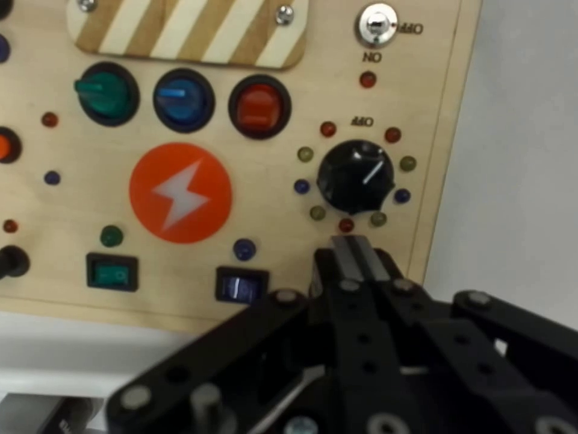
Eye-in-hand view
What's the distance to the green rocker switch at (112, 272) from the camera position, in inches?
7.1
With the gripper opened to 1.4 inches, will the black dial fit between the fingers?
Yep
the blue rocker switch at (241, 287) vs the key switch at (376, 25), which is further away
blue rocker switch
